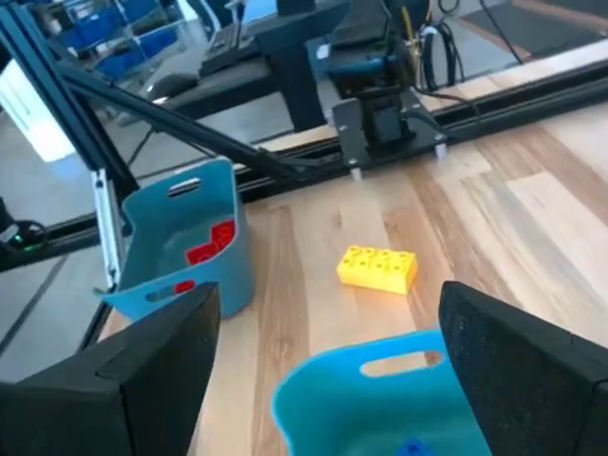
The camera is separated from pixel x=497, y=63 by 2.810m.
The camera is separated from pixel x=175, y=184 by 0.511m.
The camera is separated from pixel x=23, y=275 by 2.492m.
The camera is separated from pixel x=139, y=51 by 5.434m.
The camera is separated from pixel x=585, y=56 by 0.575m.
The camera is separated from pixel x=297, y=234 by 0.469m.
